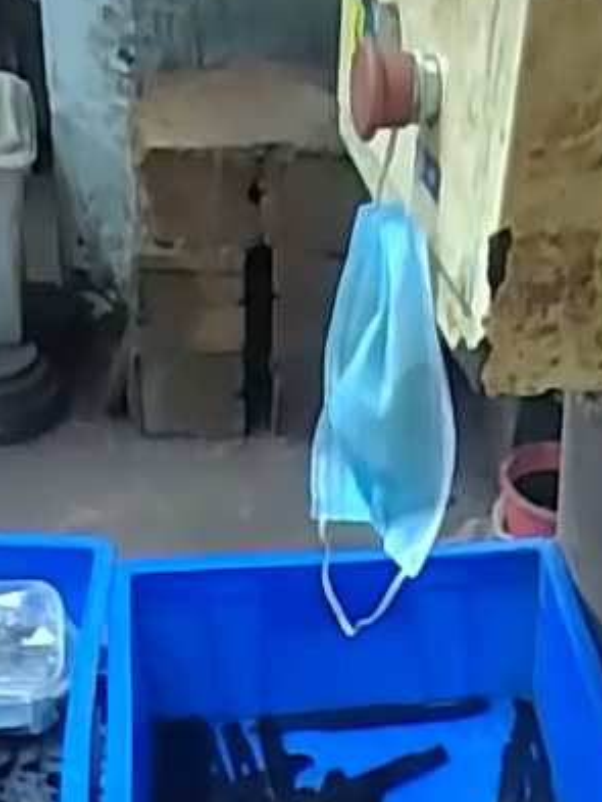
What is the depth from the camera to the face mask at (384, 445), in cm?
60.9
